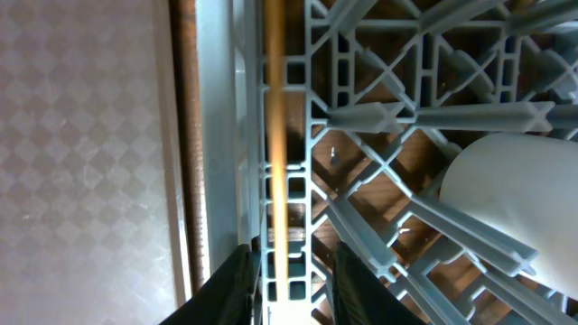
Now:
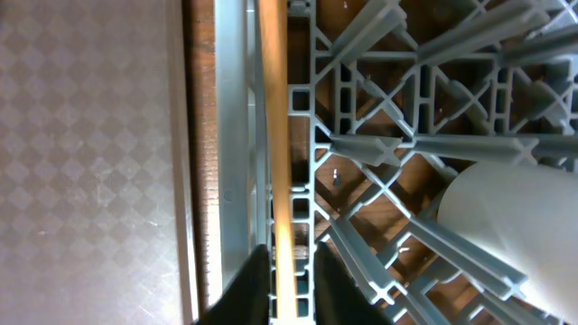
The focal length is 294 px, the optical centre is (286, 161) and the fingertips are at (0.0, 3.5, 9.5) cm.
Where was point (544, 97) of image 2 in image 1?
[553, 67]
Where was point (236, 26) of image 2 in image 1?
out of view
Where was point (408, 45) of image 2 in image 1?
[410, 12]
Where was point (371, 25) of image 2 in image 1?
out of view
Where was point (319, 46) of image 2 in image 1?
[314, 14]
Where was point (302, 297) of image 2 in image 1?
[299, 280]
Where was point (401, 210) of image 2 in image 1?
[402, 189]
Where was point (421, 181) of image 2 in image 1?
[422, 160]
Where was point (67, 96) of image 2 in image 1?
[47, 72]
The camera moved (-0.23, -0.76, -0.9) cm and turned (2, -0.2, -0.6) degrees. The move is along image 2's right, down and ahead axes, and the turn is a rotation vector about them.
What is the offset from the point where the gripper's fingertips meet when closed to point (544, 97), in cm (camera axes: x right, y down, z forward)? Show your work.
Same point in image 1: (553, 67)
Lens distortion: small
With the camera's turn undone = (553, 67) rotated by (-2, 0.2, 0.6) degrees = (553, 81)
Disparity in y = 81 - 97 = -16 px
Pixels from centre = 81 - 161 = -80 px
Depth = (focal length * move down - pixels from centre * move ahead) / disparity = (294 * (-0.76) - (-80) * (-0.9)) / (-16) = (-223.44 - 72) / (-16) = -295.44 / (-16) = 18.5 cm
Right of the camera ≈ 16.5 cm
Down from the camera ≈ -4.1 cm
Offset = (right, down, depth) - fingertips = (16.5, -4.1, 18.5) - (0.0, 3.5, 9.5) = (16.5, -7.6, 9.0) cm
Between the fingers? no
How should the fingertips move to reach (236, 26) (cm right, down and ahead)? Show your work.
Same point in image 1: out of view, so can't triangulate
Depth ≈ 9.5 cm
Right of the camera = (x - centre x) * depth / focal length = (236 - 286) * 9.5 / 294 = -1.6 cm
Down from the camera = (y - centre y) * depth / focal length = (26 - 161) * 9.5 / 294 = -4.4 cm
Offset = (right, down, depth) - fingertips = (-1.6, -4.4, 9.5) - (0.0, 3.5, 9.5) = (-1.6, -7.9, 0.0) cm
Between the fingers? no
